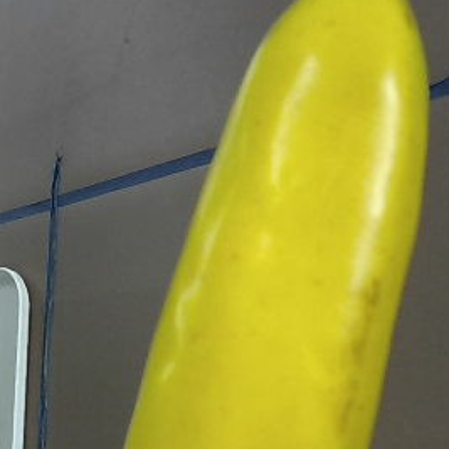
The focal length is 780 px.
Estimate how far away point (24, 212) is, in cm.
64.2
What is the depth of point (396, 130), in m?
0.124
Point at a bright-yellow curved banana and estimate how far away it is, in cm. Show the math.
Position in the image: (249, 434)
Edges: (166, 305), (386, 360)
Size in the image = √((386 − 166)² + (360 − 305)²) = 227 px
Physical size ≈ 3.5 cm
Distance = focal length × physical size ÷ size in the image = 780 × 3.5 ÷ 227 = 12.0 cm
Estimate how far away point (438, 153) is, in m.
0.386
